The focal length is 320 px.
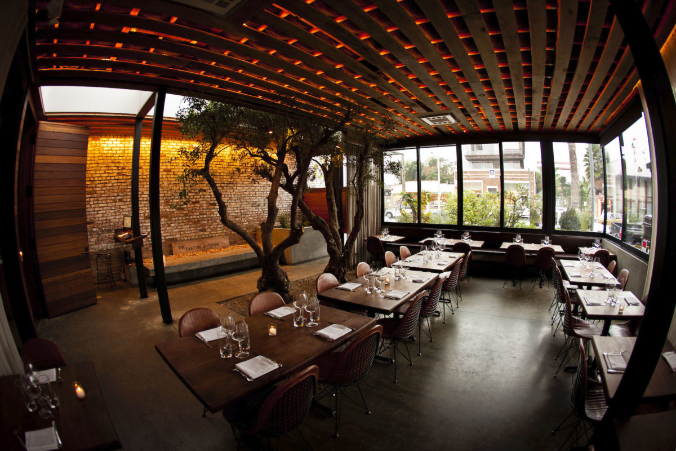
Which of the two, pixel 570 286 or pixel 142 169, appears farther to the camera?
pixel 142 169

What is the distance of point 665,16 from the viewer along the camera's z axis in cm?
304

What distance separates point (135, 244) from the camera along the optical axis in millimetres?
6531

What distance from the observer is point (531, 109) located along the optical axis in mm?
6391

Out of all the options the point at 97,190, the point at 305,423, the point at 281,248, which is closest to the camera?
the point at 305,423

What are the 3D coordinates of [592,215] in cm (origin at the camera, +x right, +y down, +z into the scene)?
(641, -25, 809)

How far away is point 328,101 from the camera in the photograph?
5672 mm

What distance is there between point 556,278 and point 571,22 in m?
3.60

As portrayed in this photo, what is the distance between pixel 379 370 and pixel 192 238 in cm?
715

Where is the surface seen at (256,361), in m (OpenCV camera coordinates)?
(-0.64, 1.07, 2.53)

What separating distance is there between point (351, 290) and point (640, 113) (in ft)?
19.4

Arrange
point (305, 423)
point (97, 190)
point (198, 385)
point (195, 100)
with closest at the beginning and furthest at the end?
point (198, 385), point (305, 423), point (195, 100), point (97, 190)

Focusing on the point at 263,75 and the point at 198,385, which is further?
the point at 263,75

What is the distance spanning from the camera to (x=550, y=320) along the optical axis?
5395 mm

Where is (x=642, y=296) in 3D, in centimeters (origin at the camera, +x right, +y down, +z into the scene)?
(467, 109, 493)

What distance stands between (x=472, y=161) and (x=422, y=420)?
26.0 ft

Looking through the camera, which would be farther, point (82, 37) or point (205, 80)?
point (205, 80)

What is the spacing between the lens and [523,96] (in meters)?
5.43

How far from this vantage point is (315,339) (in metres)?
2.95

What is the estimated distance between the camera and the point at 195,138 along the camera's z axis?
6652 millimetres

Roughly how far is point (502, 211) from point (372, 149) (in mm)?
4081

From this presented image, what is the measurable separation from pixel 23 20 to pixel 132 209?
4.90 m

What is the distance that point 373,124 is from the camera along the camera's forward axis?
744cm
